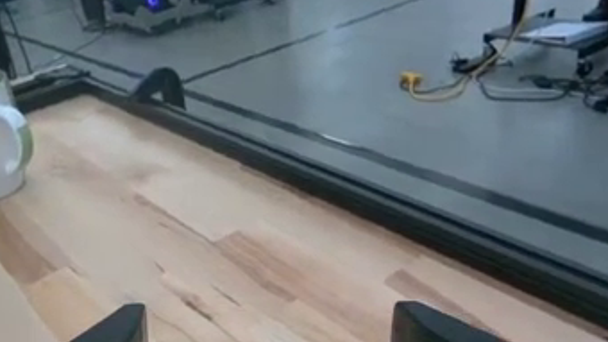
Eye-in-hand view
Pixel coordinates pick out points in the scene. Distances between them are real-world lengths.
How far apart, point to point, are the spot at <220, 314> and the spot at <501, 11>? Reply in plain English. Around 166.8in.
Tell me the distance between the camera and the spot at <564, 115>. Reply in plain English. It's roughly 107.0in from the lens.
Can you tell how far the spot at <501, 11> is from the camera? Reply in plain English. I'd estimate 165.7in.
Of the spot at <217, 45> and the spot at <124, 124>, which one is farther from the camera? Reply in plain English. It would be the spot at <217, 45>.
What is the true 3D distance from the spot at <530, 308> to the spot at <124, 124>? Reply in plain English. ~18.7in
